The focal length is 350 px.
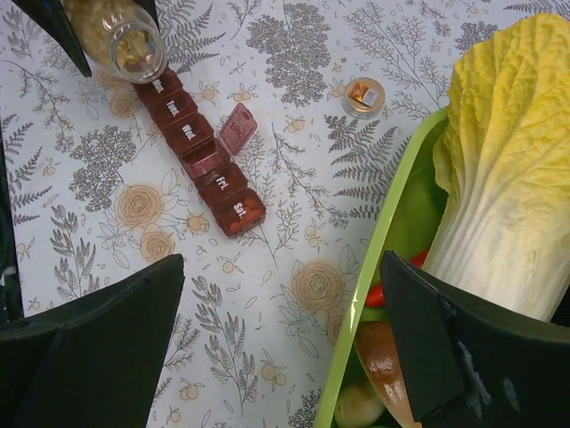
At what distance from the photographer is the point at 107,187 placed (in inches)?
12.31

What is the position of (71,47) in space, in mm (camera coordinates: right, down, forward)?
(-146, -116, 236)

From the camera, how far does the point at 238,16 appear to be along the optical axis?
1.224ft

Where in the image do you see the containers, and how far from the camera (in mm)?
(200, 157), 300 mm

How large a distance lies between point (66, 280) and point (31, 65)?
22.6 cm

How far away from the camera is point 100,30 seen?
0.220m

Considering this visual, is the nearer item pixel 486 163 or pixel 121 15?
pixel 486 163

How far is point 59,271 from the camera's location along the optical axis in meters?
0.290

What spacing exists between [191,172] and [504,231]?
23.2cm

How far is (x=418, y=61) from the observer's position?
1.187 ft

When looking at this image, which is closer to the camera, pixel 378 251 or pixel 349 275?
pixel 378 251

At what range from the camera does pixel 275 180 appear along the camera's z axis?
31.9cm

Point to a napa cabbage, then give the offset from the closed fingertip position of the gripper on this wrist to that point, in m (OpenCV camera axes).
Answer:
[508,169], offset (0.126, -0.046, 0.045)

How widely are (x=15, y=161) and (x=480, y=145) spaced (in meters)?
0.381

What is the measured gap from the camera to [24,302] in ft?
0.924

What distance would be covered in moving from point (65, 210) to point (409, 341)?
0.305 metres

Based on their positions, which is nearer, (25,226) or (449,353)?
(449,353)

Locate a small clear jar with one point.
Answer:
(128, 39)

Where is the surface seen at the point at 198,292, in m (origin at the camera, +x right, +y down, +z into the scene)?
(-0.072, 0.061, 0.288)

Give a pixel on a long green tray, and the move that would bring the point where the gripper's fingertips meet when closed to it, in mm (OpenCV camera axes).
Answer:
(412, 211), offset (111, -24, 151)

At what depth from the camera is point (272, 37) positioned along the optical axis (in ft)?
1.201
